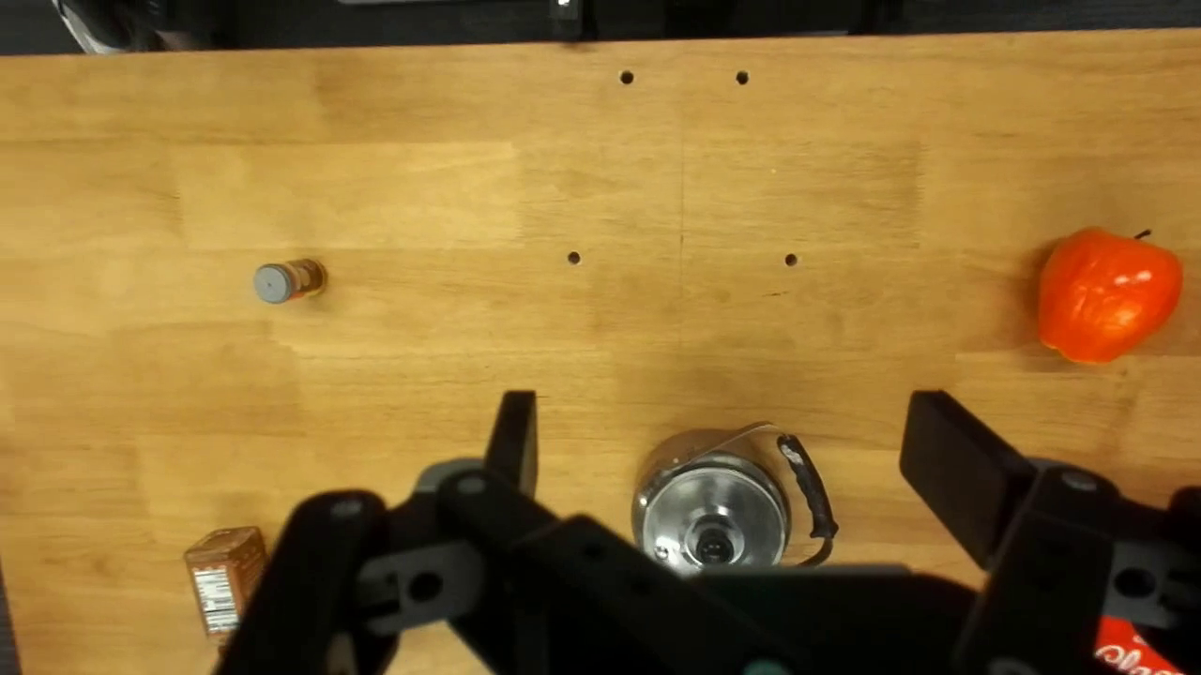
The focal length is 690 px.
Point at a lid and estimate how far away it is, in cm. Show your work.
Pixel: (715, 514)
Opposite edges: (640, 520), (785, 505)
Apparent size = √((785 - 640)² + (520 - 505)²) = 146 px
Actual size ≈ 9.8 cm
Depth = focal length · actual size / apparent size = 690 · 9.8 / 146 = 46.3 cm
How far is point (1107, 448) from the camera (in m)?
0.51
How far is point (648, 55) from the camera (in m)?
0.48
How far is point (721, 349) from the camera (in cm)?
51.7
